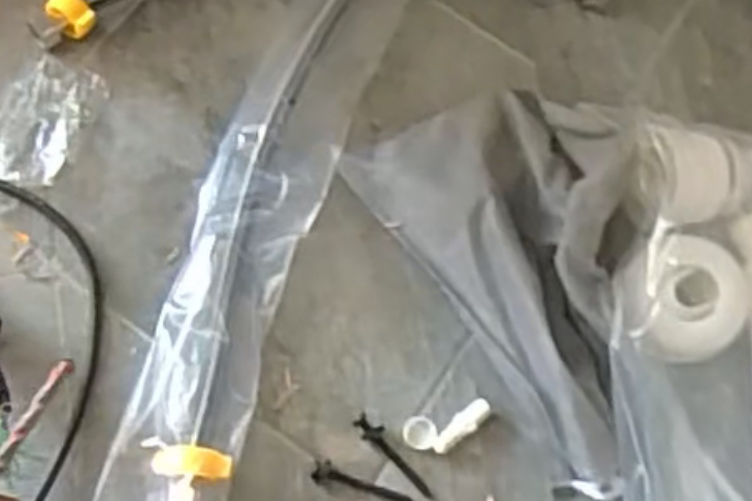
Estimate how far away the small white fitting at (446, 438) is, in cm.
60.6
